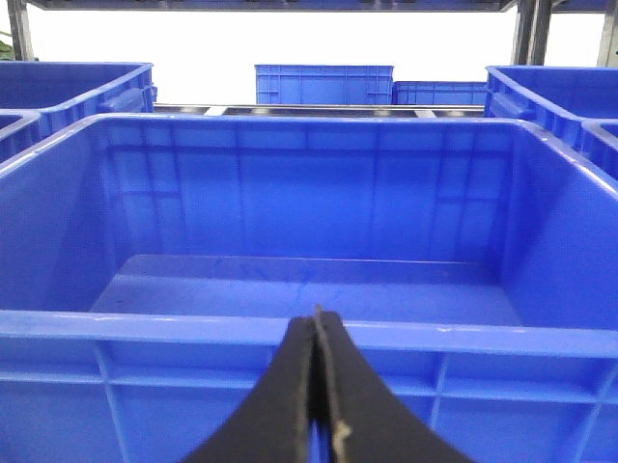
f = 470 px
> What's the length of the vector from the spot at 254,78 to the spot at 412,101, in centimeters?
65.5 cm
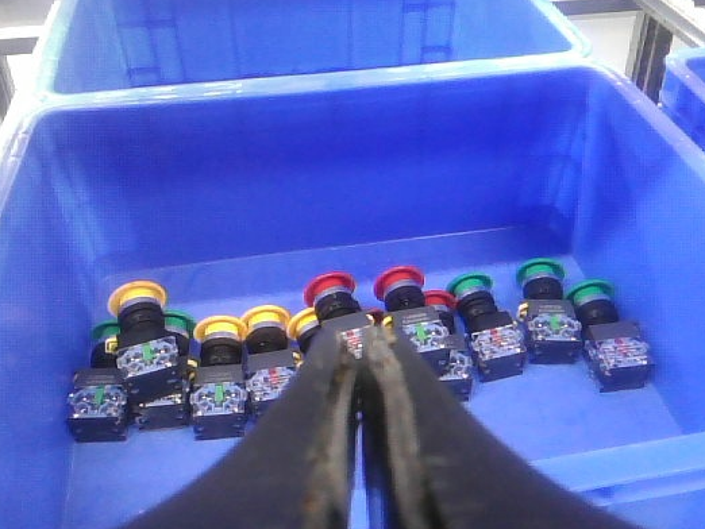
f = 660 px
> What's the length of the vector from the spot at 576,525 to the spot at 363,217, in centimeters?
50.1 cm
